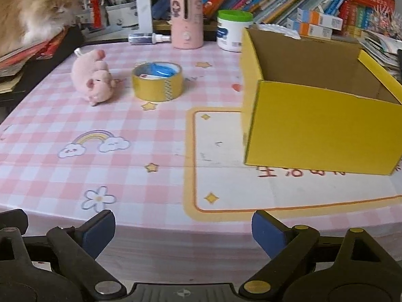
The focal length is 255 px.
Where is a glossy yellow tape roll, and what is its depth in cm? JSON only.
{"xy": [157, 82], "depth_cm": 39.7}
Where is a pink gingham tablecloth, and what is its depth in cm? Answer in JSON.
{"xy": [55, 172], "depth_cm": 30.4}
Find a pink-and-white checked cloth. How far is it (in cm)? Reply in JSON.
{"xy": [130, 165], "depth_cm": 31.2}
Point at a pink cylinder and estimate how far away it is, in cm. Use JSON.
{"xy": [186, 18], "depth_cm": 55.6}
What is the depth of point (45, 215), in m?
0.256
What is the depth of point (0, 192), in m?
0.277
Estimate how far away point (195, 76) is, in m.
0.491
